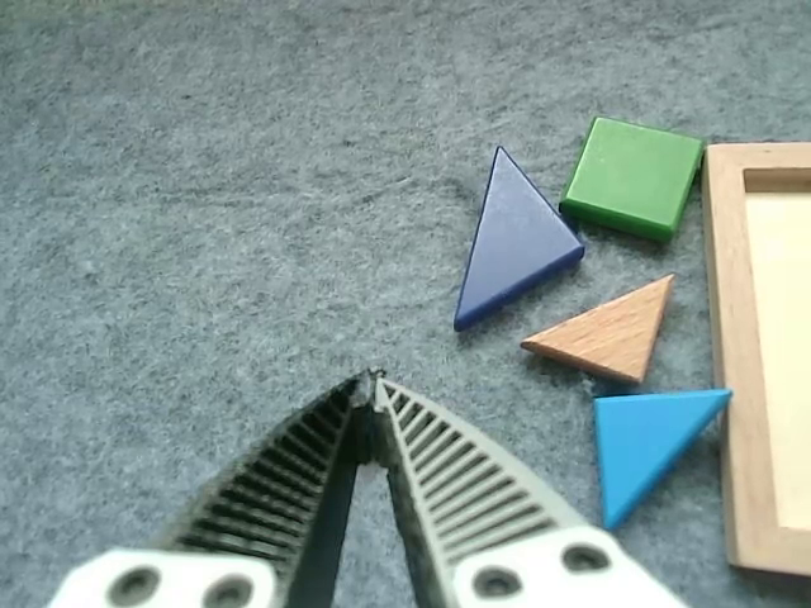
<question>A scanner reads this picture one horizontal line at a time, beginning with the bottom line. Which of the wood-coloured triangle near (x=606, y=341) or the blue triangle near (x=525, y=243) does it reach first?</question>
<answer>the wood-coloured triangle</answer>
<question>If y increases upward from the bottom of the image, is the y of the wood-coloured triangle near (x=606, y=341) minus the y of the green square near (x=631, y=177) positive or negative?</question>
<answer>negative</answer>
